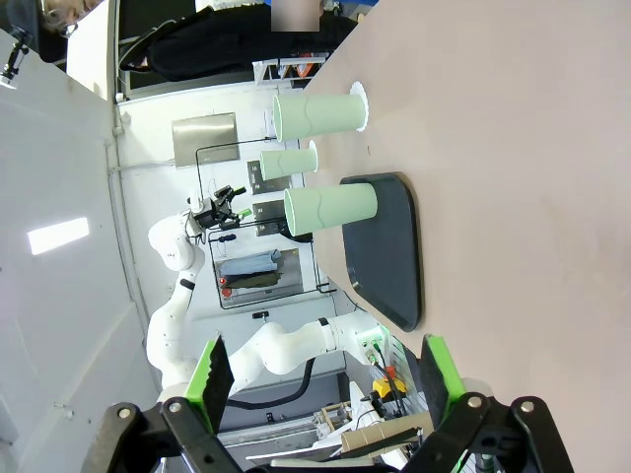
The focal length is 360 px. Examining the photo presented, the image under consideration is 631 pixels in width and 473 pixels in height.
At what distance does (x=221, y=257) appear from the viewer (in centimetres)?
429.4

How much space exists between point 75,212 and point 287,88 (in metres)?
2.87

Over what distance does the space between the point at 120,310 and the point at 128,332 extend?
0.936ft

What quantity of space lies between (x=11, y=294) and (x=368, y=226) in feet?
7.34

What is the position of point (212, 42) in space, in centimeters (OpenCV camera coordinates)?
(-66.4, -128.7, 191.4)

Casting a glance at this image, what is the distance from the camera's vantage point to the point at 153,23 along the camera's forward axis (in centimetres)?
348.7

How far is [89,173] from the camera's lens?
3.03 meters

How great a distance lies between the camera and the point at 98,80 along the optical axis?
3.22m

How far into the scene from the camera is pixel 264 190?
14.152 feet

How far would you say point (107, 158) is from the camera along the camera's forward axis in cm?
353.3

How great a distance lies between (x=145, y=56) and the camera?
79.92 inches

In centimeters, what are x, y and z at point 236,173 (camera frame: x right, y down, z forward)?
(-100.1, -90.5, 419.9)

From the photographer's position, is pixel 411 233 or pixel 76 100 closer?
pixel 411 233

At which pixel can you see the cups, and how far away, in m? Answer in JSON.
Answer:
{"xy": [329, 210], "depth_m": 0.614}

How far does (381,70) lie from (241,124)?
3950 millimetres

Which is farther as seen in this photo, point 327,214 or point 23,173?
point 23,173

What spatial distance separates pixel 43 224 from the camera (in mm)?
2131

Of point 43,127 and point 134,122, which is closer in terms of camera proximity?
point 43,127
